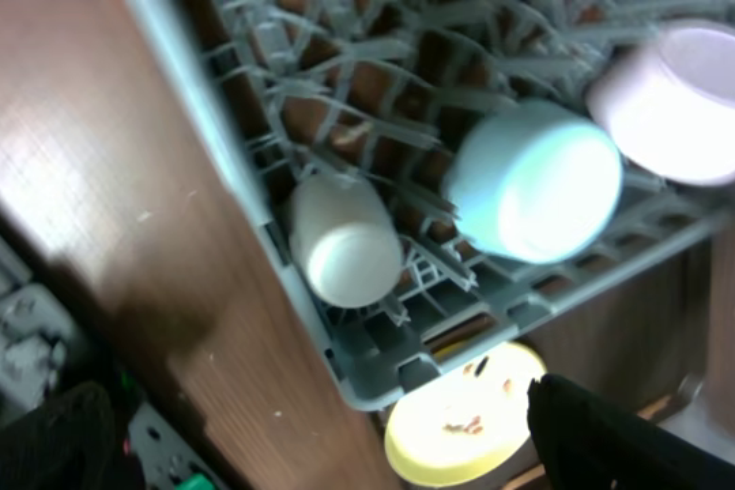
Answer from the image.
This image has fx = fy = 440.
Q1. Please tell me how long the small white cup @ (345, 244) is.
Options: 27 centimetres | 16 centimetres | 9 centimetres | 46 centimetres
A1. 9 centimetres

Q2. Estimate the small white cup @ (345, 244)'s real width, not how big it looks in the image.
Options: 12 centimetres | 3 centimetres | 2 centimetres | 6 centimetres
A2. 6 centimetres

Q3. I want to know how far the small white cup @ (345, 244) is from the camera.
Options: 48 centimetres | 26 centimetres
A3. 26 centimetres

